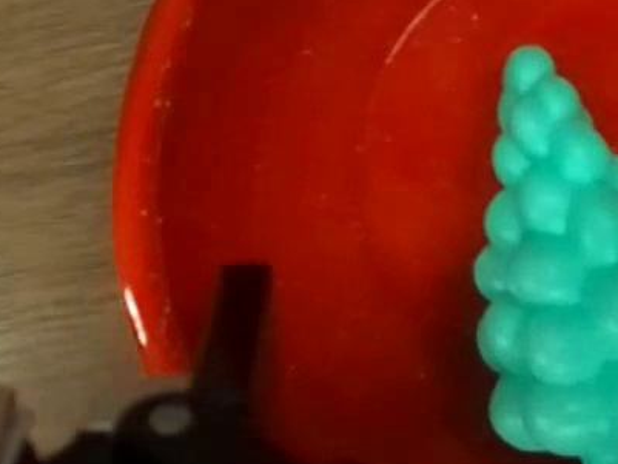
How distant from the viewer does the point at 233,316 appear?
0.460 ft

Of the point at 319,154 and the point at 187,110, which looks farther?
the point at 319,154

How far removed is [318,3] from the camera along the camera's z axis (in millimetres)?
216

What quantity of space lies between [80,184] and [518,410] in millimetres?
107

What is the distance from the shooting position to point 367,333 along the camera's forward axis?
23.9cm

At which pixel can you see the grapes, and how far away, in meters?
[592,309], 0.210 meters

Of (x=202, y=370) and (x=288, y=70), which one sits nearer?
(x=202, y=370)

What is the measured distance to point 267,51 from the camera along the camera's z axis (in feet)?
0.699

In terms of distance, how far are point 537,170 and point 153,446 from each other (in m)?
0.120

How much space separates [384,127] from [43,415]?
10.5 centimetres

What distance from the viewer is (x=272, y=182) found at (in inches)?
8.92

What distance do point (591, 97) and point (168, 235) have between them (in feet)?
0.299

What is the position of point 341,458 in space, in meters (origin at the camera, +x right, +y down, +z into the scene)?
(0.007, 0.045, 0.225)

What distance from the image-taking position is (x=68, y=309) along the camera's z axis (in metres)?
0.261

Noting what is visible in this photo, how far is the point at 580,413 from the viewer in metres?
0.214

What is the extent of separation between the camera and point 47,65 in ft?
0.815

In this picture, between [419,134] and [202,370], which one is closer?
[202,370]

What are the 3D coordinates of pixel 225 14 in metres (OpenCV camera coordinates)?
(-0.014, -0.038, 0.195)
